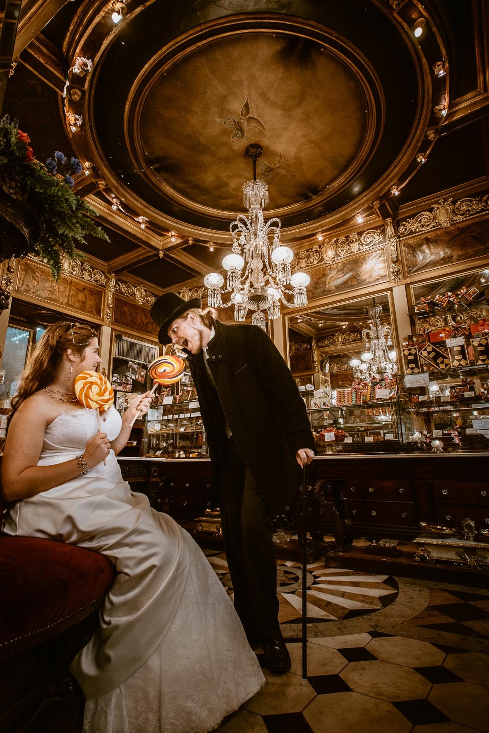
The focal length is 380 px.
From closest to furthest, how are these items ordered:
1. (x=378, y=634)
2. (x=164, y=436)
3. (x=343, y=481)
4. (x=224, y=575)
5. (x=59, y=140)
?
(x=378, y=634)
(x=224, y=575)
(x=343, y=481)
(x=59, y=140)
(x=164, y=436)

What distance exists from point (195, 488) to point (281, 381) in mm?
3716

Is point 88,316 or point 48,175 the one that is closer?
point 48,175

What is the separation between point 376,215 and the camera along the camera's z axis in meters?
6.50

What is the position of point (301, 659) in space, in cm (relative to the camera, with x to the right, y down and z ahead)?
(26, 132, 181)

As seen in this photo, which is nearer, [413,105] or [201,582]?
[201,582]

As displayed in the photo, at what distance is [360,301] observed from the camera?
6.96 m

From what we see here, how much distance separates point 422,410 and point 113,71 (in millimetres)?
5365

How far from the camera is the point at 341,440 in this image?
513 centimetres

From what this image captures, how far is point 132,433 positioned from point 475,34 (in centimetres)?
759

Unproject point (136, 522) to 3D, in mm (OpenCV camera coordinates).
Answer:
(-385, 551, 1382)

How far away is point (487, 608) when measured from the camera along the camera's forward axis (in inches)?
101

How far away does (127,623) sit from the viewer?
1244 mm

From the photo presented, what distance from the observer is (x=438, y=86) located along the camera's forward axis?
4.16 metres

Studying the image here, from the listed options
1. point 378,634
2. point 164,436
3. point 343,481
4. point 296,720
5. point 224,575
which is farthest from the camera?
point 164,436

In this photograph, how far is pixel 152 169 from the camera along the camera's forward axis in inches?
216

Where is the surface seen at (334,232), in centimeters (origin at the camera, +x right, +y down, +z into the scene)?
(166, -247, 691)

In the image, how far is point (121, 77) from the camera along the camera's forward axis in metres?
4.12

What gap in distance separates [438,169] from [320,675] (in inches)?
247

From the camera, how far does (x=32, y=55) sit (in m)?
3.71

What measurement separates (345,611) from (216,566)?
55.8 inches

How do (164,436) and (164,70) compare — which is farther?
(164,436)

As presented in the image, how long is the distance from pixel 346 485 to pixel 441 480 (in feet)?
3.36
